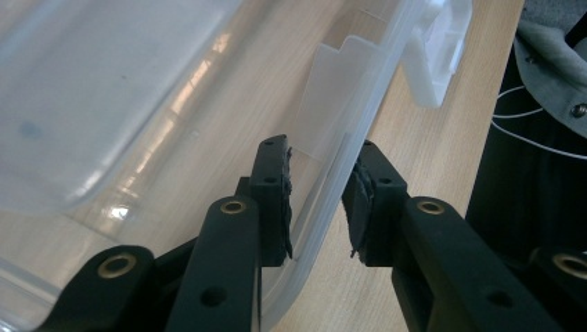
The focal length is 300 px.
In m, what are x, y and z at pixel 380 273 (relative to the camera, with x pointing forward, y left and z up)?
(0.169, -0.049, -0.060)

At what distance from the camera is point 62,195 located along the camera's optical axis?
0.16 m

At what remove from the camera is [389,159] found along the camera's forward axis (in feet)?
0.62

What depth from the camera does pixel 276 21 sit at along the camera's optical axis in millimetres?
210

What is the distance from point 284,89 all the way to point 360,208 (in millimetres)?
131

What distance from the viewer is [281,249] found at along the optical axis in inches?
3.08

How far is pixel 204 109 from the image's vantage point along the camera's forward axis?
185mm

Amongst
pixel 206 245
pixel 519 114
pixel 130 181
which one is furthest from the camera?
pixel 519 114

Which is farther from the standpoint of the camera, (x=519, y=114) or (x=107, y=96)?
(x=519, y=114)

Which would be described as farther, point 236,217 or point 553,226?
point 553,226

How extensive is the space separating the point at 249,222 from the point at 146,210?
0.12 m

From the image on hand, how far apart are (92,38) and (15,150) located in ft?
0.27

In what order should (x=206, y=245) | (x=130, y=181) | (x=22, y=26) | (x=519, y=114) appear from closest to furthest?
(x=206, y=245)
(x=130, y=181)
(x=22, y=26)
(x=519, y=114)

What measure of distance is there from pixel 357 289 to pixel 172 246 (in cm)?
10.3

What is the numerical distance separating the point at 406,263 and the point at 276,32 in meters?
0.18

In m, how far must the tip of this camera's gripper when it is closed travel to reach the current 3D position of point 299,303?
0.09

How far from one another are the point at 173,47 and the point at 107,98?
52 mm

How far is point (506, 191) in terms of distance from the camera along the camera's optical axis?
0.22m

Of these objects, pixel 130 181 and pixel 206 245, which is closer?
pixel 206 245

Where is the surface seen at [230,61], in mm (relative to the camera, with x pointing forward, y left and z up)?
(197, 42, 69)

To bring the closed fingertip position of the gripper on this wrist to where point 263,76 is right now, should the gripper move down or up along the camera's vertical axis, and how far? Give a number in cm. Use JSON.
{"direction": "up", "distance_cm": 6.0}

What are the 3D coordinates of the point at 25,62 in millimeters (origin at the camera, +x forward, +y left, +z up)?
(182, 164, 63)

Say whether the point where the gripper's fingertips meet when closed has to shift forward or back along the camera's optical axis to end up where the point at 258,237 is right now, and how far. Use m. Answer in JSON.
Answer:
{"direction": "back", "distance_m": 0.047}

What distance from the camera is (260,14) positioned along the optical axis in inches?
8.29

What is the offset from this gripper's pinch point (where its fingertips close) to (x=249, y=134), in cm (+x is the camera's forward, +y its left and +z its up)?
(7.2, 3.7, 2.1)

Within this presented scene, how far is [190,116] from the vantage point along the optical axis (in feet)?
0.60

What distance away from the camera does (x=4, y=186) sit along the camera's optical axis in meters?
0.16
